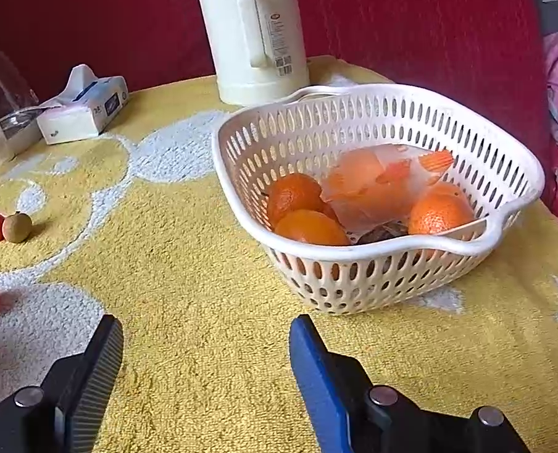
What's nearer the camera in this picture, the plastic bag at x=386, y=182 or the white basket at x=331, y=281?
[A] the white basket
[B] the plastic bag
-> [A]
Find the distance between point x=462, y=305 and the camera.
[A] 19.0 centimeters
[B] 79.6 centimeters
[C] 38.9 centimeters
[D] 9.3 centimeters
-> [A]
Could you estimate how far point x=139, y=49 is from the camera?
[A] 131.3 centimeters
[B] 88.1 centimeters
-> [B]
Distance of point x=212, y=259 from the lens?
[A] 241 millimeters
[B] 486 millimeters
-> [A]
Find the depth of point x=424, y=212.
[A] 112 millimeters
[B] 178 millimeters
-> [B]
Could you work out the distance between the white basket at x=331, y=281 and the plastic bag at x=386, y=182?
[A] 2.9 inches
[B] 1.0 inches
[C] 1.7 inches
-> [A]
